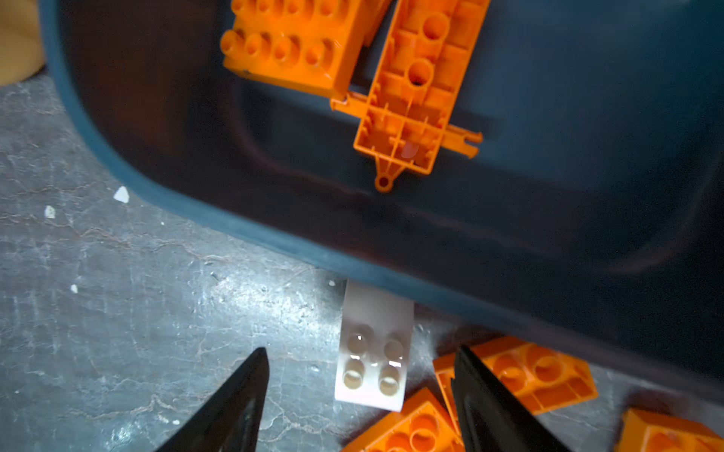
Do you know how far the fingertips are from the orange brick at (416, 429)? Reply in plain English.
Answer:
Straight-line range from the fingertips to the orange brick at (416, 429): 0.058 meters.
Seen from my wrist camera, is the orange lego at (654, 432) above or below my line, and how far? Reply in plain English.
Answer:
The tool-frame vertical offset from the gripper line to the orange lego at (654, 432) comes out to 0.041 meters down.
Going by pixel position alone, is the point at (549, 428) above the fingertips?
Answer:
No.
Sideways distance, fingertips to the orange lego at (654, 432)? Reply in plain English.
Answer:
The side offset from the fingertips to the orange lego at (654, 432) works out to 0.132 meters to the right.
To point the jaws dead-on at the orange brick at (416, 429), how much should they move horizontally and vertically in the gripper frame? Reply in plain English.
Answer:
The sideways and vertical offset from the gripper's axis to the orange brick at (416, 429) is 0.028 meters to the right and 0.051 meters down.
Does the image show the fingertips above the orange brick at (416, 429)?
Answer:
Yes.
